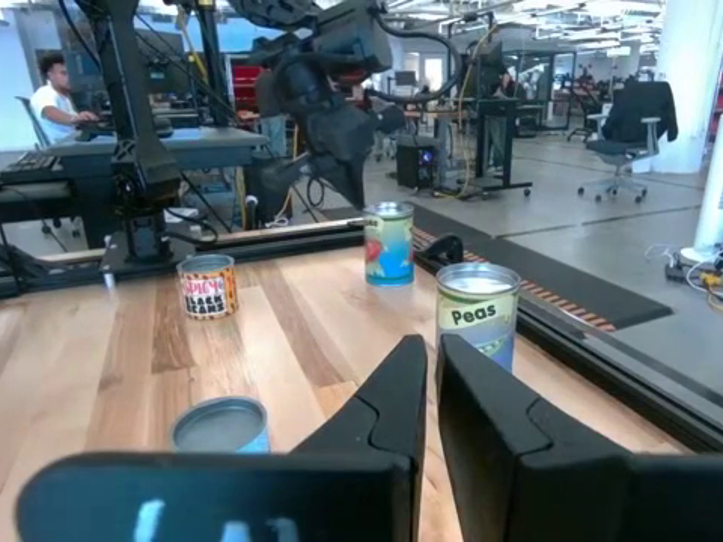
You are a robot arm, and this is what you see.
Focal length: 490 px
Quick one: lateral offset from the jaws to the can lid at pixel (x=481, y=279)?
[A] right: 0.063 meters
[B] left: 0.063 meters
A
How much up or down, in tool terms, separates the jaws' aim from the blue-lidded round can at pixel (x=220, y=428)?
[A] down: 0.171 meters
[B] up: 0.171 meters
A
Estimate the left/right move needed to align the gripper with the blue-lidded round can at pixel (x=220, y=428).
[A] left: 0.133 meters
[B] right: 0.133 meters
A
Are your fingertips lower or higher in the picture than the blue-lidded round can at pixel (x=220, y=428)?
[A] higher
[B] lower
A
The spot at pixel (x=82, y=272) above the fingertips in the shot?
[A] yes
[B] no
A
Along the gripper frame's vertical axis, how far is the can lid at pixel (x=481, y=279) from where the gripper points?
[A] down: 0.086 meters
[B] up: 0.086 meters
A
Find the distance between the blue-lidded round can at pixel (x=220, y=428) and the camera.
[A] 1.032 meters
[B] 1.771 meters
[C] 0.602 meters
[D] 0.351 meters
D
